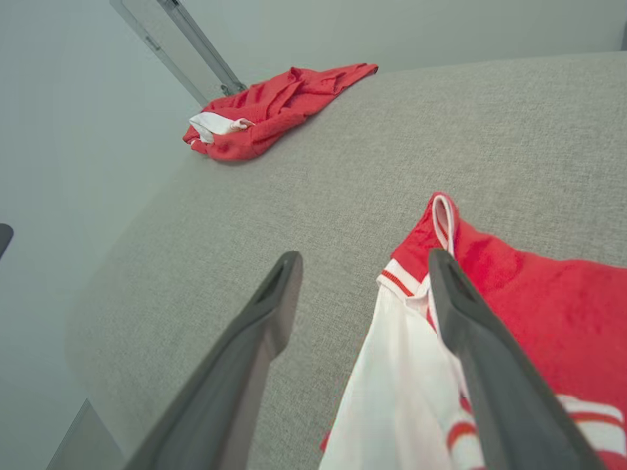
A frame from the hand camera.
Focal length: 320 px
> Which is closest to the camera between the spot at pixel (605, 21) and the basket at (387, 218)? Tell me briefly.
I can't spot any basket.
